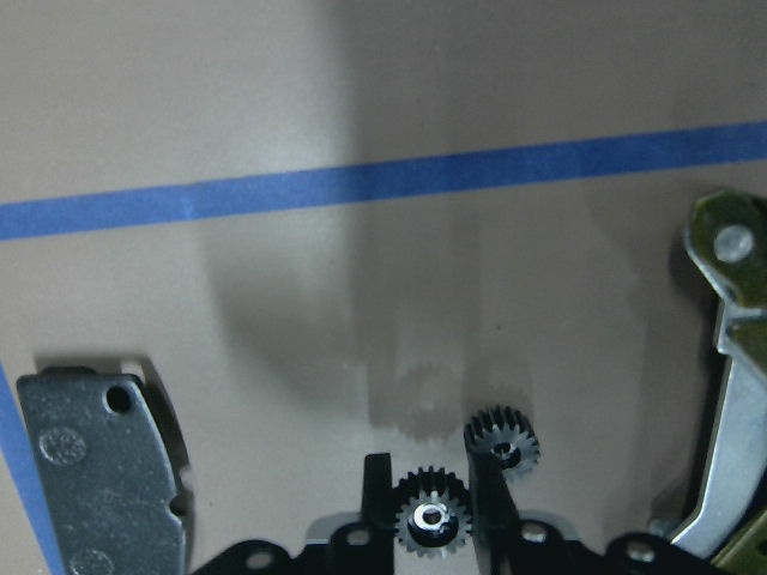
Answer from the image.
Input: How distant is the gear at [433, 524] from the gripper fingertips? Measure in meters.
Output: Around 0.024 meters
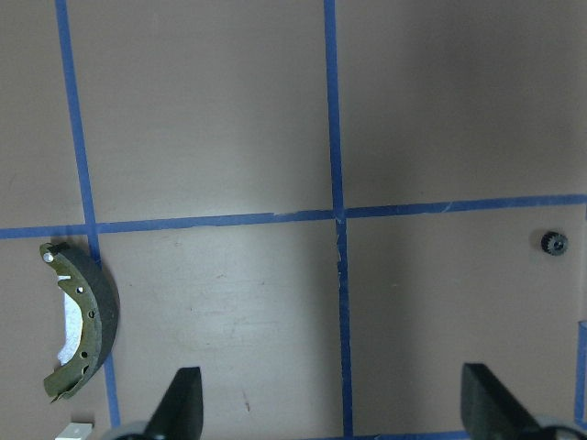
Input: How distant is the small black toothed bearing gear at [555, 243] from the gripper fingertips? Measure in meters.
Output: Around 0.347 meters
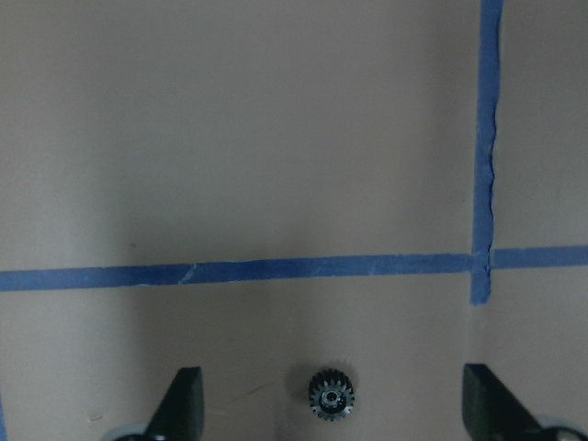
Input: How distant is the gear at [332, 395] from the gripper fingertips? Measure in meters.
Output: Around 0.057 meters
